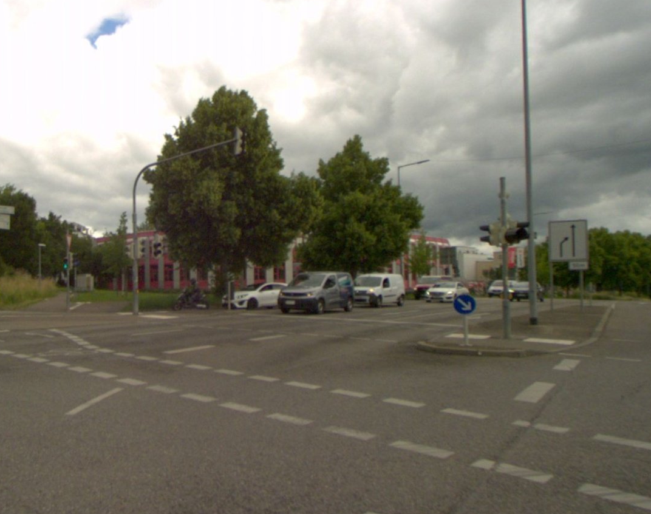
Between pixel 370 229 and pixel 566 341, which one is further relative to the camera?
pixel 370 229

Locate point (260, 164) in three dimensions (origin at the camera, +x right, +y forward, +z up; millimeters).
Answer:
(-3688, 30000, 4942)

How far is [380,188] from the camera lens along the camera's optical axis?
4438 cm

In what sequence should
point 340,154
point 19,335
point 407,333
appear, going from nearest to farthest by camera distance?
point 19,335, point 407,333, point 340,154

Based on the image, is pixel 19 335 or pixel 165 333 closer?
pixel 19 335

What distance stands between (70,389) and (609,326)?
1874 cm

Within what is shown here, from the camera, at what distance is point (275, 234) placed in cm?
3118

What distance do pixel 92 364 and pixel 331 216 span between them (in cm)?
3304

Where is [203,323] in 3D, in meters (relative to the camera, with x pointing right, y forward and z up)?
(-4.30, 18.93, -2.33)

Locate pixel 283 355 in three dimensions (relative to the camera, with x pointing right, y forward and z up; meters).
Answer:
(-0.96, 11.78, -2.06)

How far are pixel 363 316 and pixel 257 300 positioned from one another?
19.7 feet

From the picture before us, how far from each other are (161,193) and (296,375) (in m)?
22.1

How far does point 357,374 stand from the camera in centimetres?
988

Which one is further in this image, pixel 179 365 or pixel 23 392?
pixel 179 365

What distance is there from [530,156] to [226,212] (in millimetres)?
15208

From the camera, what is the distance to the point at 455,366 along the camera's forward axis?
11050 millimetres

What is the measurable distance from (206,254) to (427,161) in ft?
79.4

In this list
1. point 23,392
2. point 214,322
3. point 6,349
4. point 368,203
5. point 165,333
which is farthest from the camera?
point 368,203

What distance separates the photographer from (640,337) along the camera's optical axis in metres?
18.2

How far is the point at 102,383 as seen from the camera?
7.90 m

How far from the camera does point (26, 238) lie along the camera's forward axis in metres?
46.1

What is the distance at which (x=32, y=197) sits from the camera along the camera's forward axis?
162 feet

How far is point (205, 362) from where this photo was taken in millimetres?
10419
